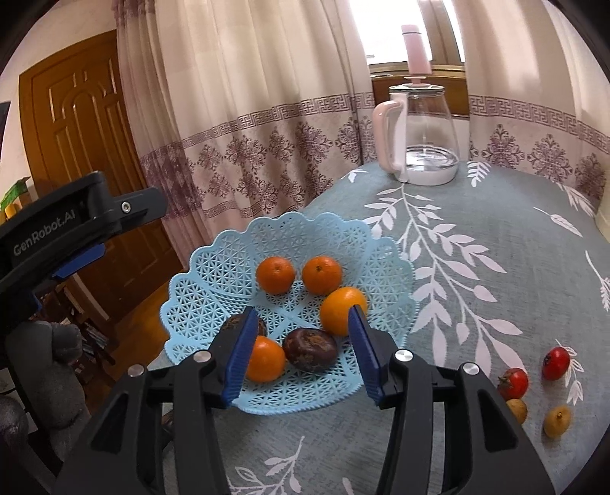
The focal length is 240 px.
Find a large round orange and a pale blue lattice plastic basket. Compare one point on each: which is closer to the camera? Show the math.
Large round orange: at (335, 306), depth ≈ 18.4 cm
Pale blue lattice plastic basket: at (219, 284), depth ≈ 23.9 cm
Comparison: 18.4 < 23.9
Closer to the camera: large round orange
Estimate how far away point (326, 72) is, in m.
0.504
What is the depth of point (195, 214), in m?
1.342
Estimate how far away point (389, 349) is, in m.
0.084
